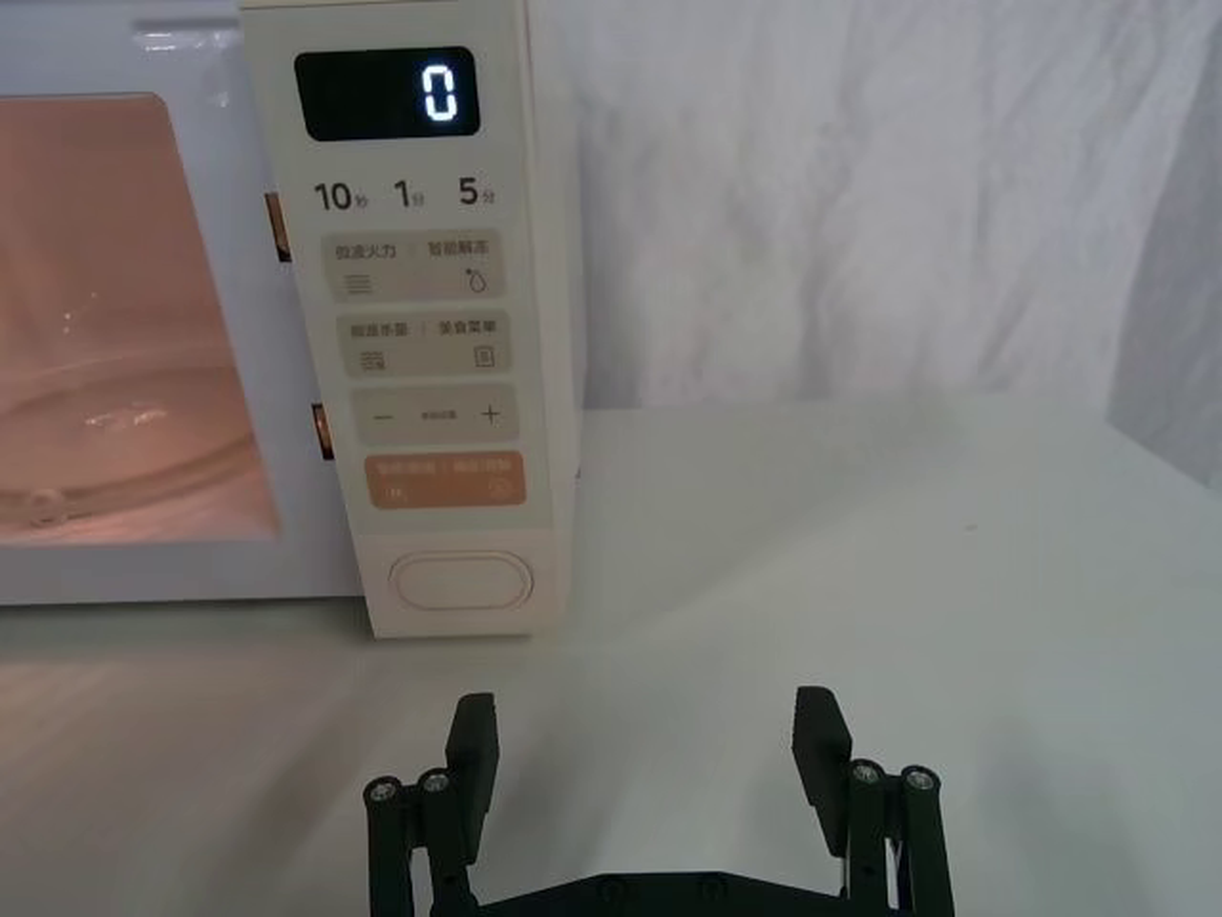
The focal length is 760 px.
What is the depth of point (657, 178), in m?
0.563
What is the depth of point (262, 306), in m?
0.249
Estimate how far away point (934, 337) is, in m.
0.618
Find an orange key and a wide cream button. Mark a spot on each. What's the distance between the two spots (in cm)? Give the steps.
Orange key: pixel (443, 478), depth ≈ 27.8 cm
Wide cream button: pixel (461, 585), depth ≈ 30.1 cm
Difference in the image plane ≈ 4.3 cm
Depth difference = 30.1 - 27.8 = 2.3 cm
Total distance = sqrt(difference in the image plane^2 + depth difference^2) = sqrt(4.3^2 + 2.3^2) = 4.9 cm
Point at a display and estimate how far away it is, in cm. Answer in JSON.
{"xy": [382, 92], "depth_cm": 21.9}
